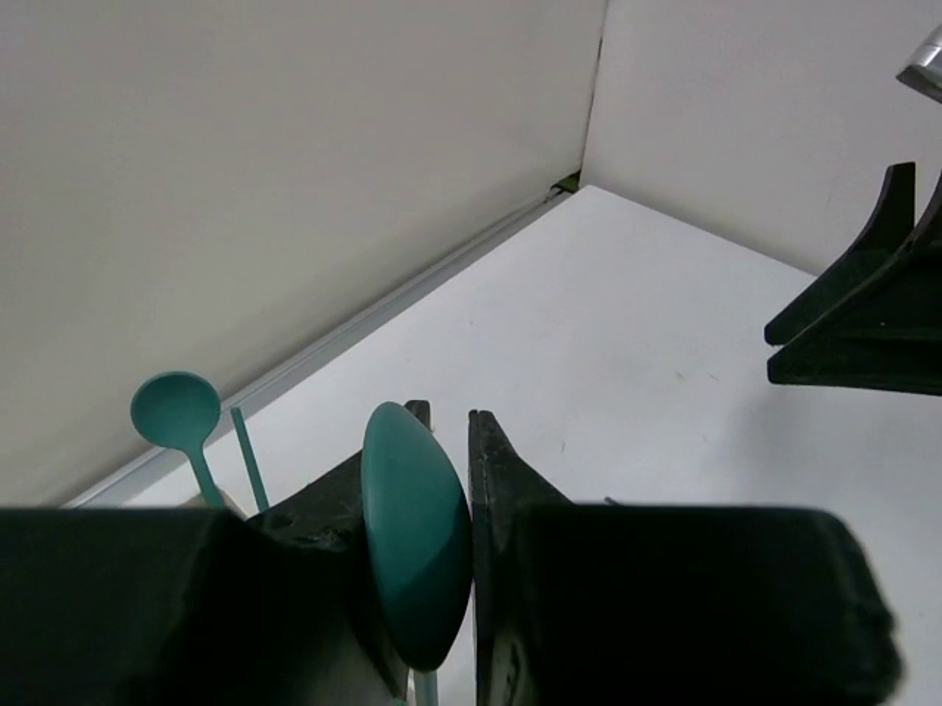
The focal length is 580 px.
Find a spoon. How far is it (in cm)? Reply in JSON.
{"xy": [417, 518], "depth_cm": 8.7}
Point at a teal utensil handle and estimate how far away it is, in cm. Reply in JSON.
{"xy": [211, 493], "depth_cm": 30.8}
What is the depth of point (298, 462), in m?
0.53
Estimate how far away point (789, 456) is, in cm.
55.3
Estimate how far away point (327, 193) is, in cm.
57.3
